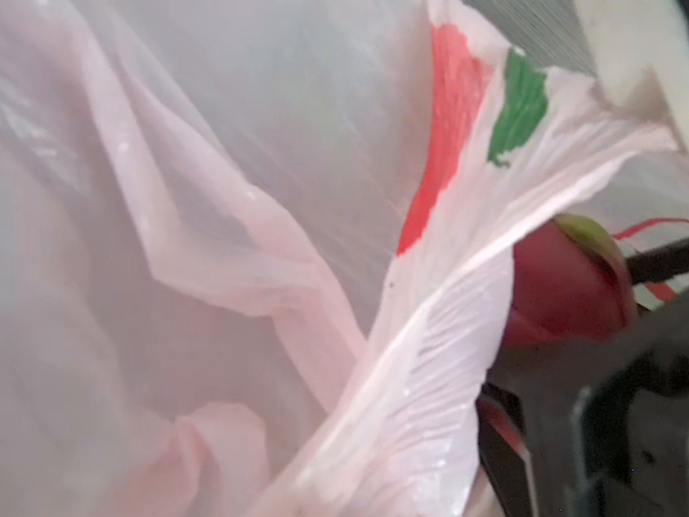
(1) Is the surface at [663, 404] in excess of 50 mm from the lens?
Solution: yes
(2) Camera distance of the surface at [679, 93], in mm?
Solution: 95 mm
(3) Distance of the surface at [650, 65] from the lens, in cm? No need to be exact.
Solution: 10 cm
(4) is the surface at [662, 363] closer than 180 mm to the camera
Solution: yes
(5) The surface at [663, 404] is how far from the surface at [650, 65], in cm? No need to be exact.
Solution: 6 cm
